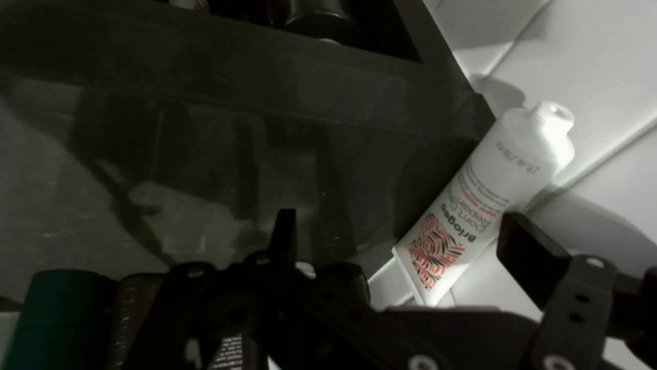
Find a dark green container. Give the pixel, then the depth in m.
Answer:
(62, 307), 0.191 m

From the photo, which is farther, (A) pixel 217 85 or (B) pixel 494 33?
(B) pixel 494 33

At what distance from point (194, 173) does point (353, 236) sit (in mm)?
104

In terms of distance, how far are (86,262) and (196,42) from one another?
134mm

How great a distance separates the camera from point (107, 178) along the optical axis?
0.481 feet

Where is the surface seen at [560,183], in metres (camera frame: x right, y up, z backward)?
(0.094, 0.001, -0.152)

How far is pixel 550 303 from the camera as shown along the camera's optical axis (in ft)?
0.293

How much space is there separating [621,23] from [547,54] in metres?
0.028

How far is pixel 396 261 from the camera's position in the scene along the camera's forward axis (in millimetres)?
251

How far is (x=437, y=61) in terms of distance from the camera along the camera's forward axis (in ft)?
0.670

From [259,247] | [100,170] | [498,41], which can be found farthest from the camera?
[259,247]

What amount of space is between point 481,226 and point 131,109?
5.55 inches

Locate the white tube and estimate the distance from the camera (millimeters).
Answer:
(477,205), 157 millimeters

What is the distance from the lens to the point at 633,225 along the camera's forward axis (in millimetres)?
127

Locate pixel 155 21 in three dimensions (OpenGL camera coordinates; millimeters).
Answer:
(-64, 61, -140)

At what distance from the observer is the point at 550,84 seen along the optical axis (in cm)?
15.9

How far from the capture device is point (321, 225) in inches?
8.07

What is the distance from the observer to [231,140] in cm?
14.1
